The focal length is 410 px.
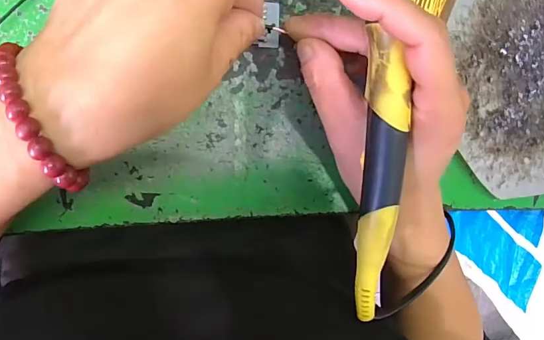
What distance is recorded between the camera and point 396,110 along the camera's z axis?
16.1cm

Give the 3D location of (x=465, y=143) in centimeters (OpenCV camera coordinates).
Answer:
(13.6, -2.4, 26.2)

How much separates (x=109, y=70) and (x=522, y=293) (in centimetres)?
71.9

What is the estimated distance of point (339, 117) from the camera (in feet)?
0.62

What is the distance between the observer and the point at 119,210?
0.747 ft

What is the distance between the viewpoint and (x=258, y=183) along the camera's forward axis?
0.25m

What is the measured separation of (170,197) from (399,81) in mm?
145

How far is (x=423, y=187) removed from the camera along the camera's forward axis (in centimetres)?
18.8

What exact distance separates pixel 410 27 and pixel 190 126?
0.428 feet

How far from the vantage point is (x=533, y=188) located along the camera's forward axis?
302 mm

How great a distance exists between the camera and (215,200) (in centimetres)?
24.3

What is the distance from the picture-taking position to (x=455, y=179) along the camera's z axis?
28.8 cm

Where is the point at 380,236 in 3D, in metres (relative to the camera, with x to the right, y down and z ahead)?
(0.049, 0.027, 0.175)

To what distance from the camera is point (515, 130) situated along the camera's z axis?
0.887 feet

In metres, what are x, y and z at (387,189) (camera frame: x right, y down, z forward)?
(0.050, 0.007, 0.172)

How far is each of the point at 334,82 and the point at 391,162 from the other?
0.144 feet

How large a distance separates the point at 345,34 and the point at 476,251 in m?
0.69
